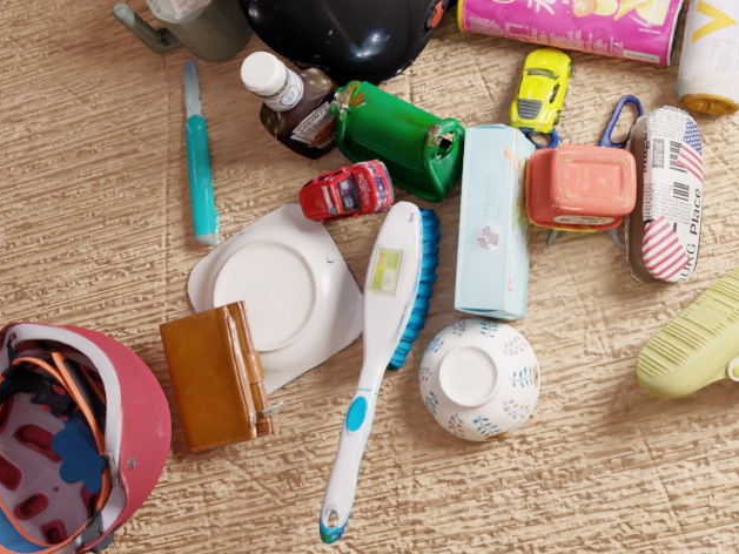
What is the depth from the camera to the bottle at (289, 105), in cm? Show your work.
Edge pixels: (249, 54), (332, 150)
True size parallel to the image plane ~ 12.1 cm
Apparent size = sqrt((332 - 249)**2 + (150 - 54)**2) = 127 px
Focal length ~ 1080 px
Distance from the camera = focal length * true size / apparent size = 1080 * 12.1 / 127 = 102.9 cm
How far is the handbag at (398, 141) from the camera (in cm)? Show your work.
Edge pixels: (333, 106), (462, 161)
True size parallel to the image plane ~ 13.5 cm
Apparent size = sqrt((462 - 333)**2 + (161 - 106)**2) = 140 px
Distance from the camera = focal length * true size / apparent size = 1080 * 13.5 / 140 = 104.1 cm
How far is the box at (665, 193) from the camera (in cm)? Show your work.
Edge pixels: (664, 106), (664, 282)
True size parallel to the image plane ~ 16.0 cm
Apparent size = 282 - 106 = 176 px
Distance from the camera = focal length * true size / apparent size = 1080 * 16.0 / 176 = 98.2 cm
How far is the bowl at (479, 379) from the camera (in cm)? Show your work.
Edge pixels: (479, 318), (479, 441)
True size parallel to the image plane ~ 11.3 cm
Apparent size = 441 - 318 = 123 px
Distance from the camera = focal length * true size / apparent size = 1080 * 11.3 / 123 = 99.2 cm
